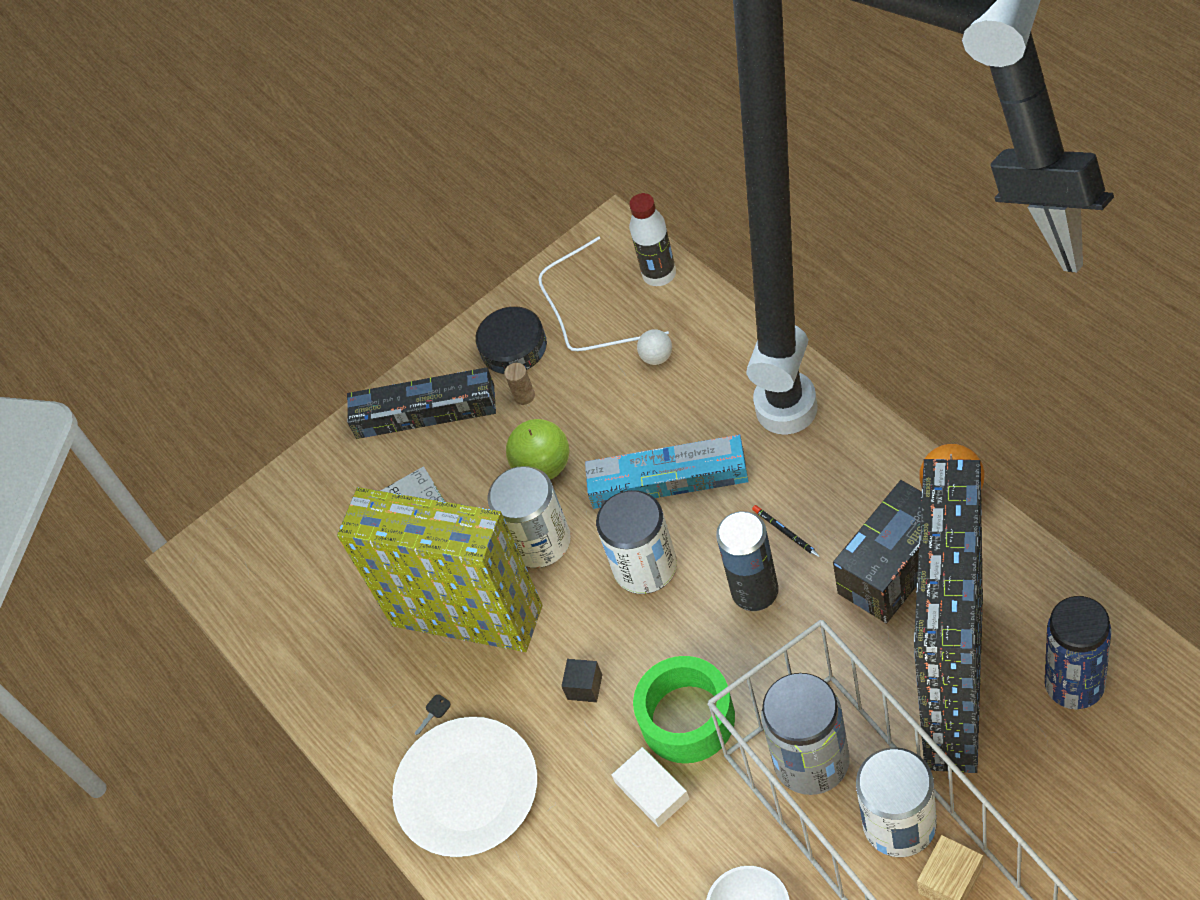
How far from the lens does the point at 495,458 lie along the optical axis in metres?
2.144

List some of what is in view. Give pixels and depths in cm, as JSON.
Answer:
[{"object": "block", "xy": [581, 680], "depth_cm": 192.2}]

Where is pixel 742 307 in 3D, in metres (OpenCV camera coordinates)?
(0.176, -0.176, 2.199)

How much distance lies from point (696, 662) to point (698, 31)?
181.6cm

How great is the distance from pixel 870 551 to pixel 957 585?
0.276 m

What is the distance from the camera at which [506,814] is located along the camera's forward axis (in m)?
1.880

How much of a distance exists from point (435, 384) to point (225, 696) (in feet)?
2.819

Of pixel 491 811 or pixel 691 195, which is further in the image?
pixel 691 195

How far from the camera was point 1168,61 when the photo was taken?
3.136 meters

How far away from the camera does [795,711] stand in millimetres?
1745

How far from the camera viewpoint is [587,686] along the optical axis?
6.289 feet

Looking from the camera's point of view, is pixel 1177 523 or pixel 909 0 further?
pixel 1177 523

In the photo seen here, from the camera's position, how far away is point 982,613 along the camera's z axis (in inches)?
75.38

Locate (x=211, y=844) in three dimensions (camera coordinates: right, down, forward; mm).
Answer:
(-577, 586, 2651)

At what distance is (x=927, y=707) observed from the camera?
170.3 cm

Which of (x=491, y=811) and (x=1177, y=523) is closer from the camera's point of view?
(x=491, y=811)

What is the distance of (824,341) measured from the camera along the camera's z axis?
9.659ft

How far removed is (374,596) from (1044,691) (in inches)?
28.70
